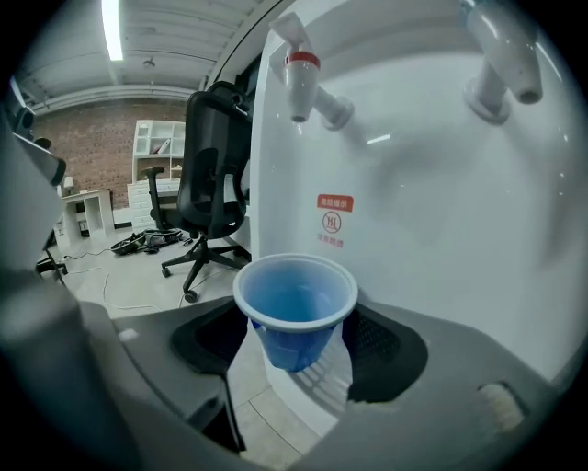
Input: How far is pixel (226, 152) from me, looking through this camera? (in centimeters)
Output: 64.1cm
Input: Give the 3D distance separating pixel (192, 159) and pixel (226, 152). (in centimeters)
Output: 20.8cm
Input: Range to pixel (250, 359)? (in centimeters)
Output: 39.8cm
